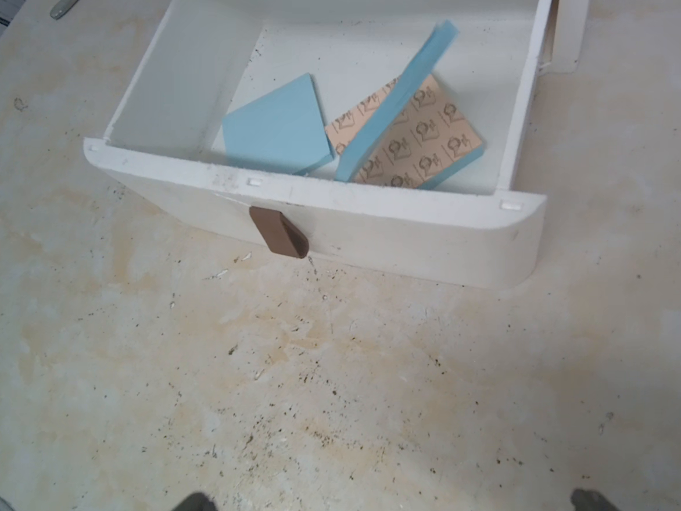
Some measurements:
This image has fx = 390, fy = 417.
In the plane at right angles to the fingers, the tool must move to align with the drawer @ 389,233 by zero centimetres to the left and two centimetres up.
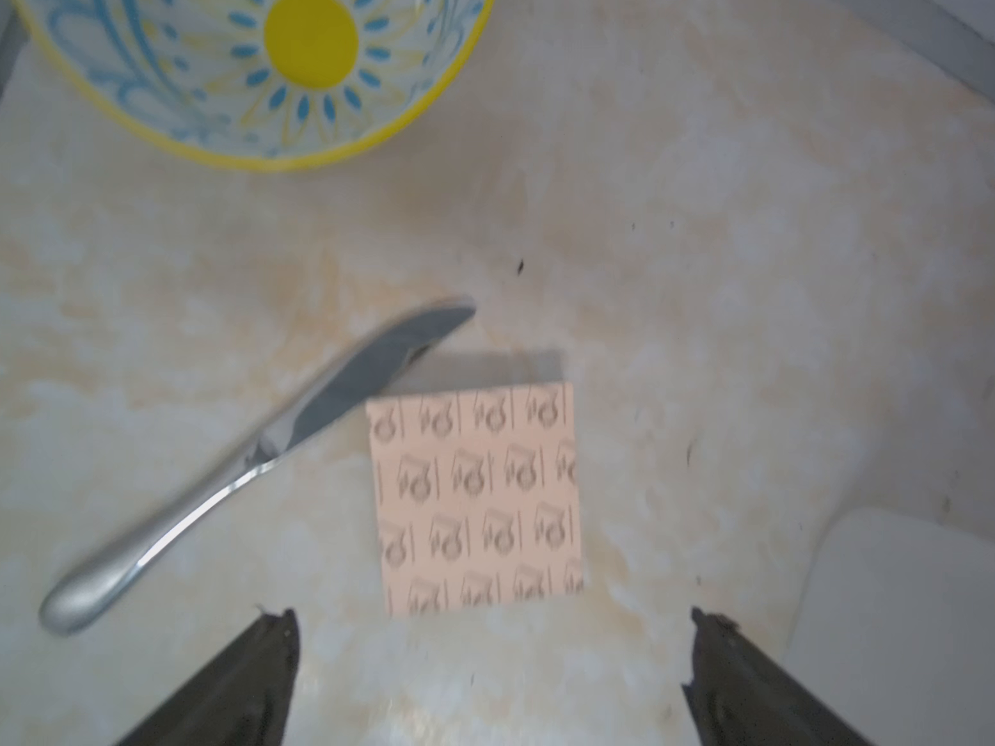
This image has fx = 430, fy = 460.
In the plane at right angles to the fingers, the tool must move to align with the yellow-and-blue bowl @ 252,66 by eight centimetres to the left and eleven centimetres up.
